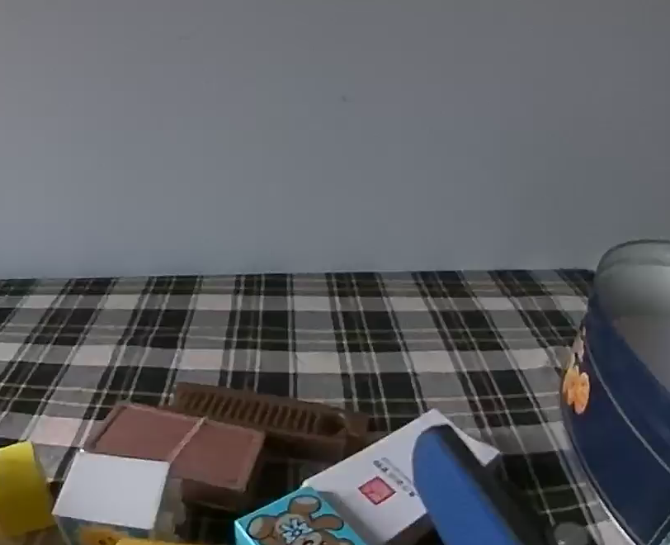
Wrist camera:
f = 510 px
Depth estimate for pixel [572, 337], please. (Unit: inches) 13.2 in
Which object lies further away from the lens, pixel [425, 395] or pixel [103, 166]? pixel [103, 166]
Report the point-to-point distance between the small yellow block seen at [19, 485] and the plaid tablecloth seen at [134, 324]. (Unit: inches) 6.8 in
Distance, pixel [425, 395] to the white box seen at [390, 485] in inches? 3.8 in
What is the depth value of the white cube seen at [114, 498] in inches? 6.1 in
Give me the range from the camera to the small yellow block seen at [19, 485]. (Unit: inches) 6.2 in
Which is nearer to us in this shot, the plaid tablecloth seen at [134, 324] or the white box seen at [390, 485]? the white box
